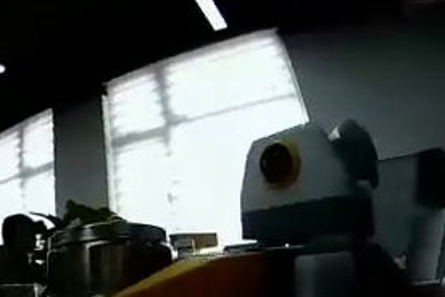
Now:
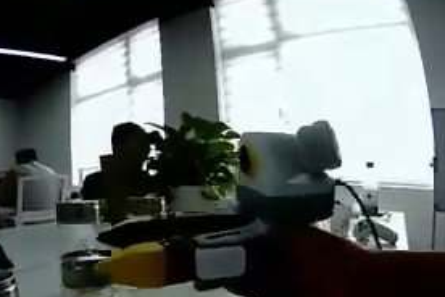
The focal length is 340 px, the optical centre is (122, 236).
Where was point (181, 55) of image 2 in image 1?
[73, 145]
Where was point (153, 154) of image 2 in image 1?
[38, 243]
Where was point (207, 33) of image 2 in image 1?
[99, 121]
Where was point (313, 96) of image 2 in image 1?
[203, 176]
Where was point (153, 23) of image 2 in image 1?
[47, 113]
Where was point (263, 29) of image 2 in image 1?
[154, 115]
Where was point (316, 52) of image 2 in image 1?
[205, 133]
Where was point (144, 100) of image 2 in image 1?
[35, 192]
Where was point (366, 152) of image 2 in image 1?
hidden
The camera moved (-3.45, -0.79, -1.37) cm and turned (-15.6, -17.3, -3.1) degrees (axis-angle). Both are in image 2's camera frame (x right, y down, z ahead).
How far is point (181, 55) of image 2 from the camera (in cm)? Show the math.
In image 1: (73, 145)
Lens distortion: too large to triangulate
Depth by eye ≈ 286.1 cm
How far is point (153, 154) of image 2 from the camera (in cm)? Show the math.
In image 1: (38, 243)
Lens distortion: small
With the camera's turn undone = (38, 243) rotated by (15.6, 17.3, 3.1) degrees = (144, 147)
Shift in x = 144 - 153 = -9 px, too small to triangulate
Depth by eye ≈ 112.5 cm
